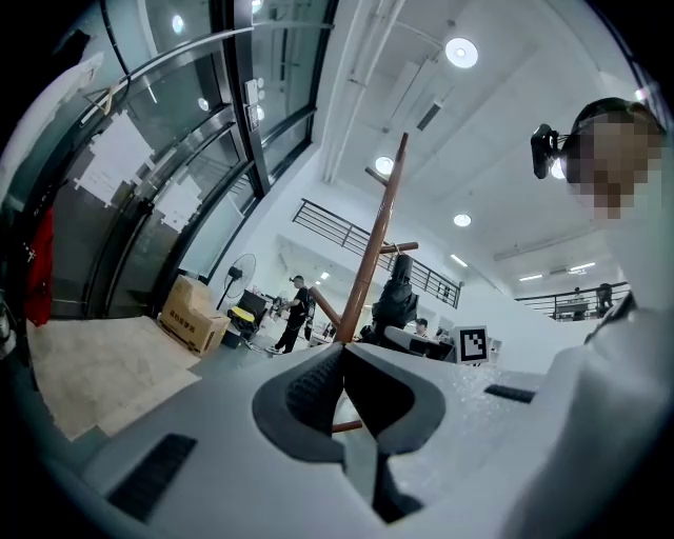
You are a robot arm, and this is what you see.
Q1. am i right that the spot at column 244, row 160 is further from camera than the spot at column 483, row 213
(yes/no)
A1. no

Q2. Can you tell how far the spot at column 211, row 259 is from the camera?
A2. roughly 2.13 m

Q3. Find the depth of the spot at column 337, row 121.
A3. roughly 2.70 m

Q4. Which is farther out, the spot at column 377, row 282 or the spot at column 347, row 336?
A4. the spot at column 377, row 282

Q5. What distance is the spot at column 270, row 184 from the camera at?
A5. roughly 2.64 m

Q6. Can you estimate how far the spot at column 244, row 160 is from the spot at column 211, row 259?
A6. roughly 1.58 m

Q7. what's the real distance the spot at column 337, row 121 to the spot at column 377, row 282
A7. roughly 3.96 m

